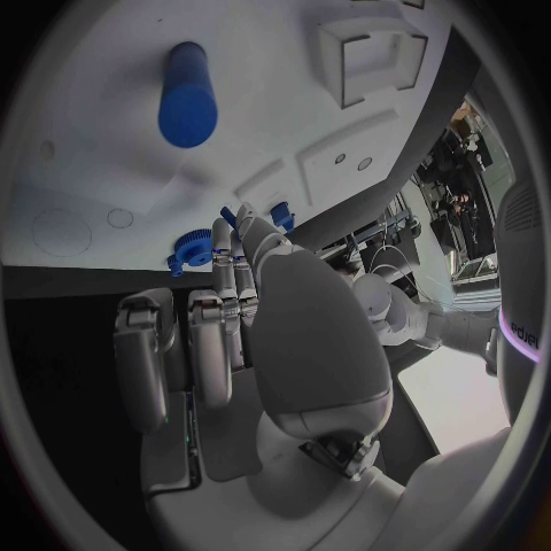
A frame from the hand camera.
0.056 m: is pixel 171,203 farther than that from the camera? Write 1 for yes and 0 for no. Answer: 1
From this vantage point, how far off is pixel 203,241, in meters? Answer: 0.167 m
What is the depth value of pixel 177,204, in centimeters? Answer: 11.3 cm
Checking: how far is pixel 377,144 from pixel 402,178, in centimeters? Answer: 22.8 cm
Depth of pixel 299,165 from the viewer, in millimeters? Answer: 139 mm
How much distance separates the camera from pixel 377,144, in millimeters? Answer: 126 mm
